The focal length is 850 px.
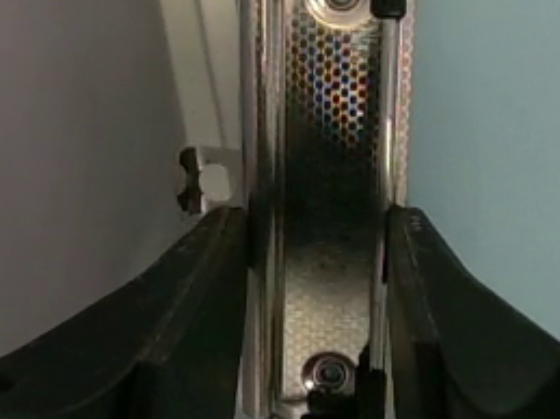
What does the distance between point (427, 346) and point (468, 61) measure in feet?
0.287

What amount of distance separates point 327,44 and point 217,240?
3.4 cm

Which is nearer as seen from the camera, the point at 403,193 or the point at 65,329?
the point at 65,329

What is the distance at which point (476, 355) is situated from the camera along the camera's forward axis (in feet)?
0.270

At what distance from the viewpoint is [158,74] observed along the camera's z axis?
6.94 inches

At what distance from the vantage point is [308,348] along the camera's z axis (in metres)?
0.143

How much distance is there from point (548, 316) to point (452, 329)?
3.66 inches

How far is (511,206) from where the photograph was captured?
0.167 m

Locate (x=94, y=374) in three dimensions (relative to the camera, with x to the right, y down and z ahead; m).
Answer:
(-0.017, 0.015, 0.080)

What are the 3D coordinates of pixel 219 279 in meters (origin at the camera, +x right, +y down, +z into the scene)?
(-0.008, 0.009, 0.114)

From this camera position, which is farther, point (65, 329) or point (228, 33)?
point (228, 33)

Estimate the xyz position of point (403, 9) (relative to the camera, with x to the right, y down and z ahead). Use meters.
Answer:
(0.019, -0.030, 0.125)

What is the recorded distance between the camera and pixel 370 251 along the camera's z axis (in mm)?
140

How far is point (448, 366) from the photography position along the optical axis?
79mm

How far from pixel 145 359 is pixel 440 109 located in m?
0.097

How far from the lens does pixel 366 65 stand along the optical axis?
129 mm

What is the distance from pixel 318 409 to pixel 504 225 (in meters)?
0.055

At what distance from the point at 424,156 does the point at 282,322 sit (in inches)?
1.89

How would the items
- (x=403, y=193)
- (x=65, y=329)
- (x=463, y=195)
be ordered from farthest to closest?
(x=463, y=195), (x=403, y=193), (x=65, y=329)

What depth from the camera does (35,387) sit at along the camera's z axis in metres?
0.074

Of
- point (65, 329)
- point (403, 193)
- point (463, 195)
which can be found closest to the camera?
point (65, 329)

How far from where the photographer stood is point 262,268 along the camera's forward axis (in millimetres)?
141
